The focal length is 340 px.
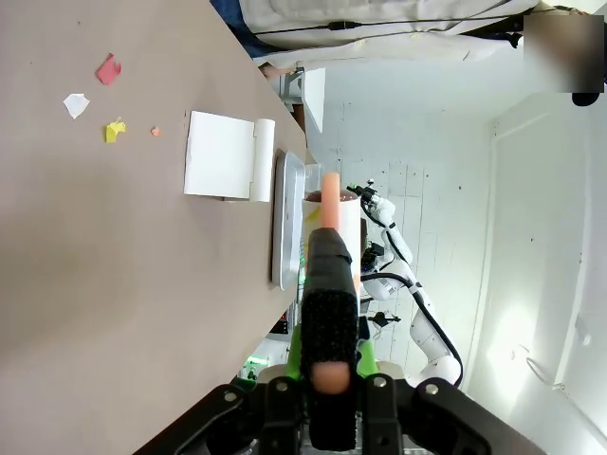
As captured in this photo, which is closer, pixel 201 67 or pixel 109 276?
pixel 109 276

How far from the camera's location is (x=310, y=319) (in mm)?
113

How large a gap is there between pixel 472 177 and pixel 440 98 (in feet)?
3.41

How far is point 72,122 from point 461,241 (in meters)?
4.16

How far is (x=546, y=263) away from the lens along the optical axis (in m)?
2.45

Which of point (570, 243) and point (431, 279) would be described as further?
point (431, 279)

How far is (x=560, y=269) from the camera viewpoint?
7.330 feet

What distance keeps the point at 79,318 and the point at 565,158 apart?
3.10 m

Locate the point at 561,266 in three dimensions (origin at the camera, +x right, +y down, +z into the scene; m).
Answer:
(2.087, 0.277, 2.213)

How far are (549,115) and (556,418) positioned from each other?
8.388 ft

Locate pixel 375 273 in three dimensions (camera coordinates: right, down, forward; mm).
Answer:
(256, 146, 1208)

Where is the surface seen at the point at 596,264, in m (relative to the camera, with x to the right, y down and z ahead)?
(2.048, 0.226, 1.769)

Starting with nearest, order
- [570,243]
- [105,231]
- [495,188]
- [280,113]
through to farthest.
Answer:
[105,231]
[280,113]
[570,243]
[495,188]

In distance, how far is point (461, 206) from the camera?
3.80 m

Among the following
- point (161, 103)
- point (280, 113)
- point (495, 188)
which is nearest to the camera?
point (161, 103)

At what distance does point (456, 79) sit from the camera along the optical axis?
2.95 metres

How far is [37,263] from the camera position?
0.18 meters

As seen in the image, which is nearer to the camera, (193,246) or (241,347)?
(193,246)

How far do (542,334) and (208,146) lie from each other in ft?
10.09

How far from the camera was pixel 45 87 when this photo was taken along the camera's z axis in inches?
6.74

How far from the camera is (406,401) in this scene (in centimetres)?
9.9

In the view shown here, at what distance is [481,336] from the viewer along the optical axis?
3.67 metres

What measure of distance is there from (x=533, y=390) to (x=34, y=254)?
3.34m
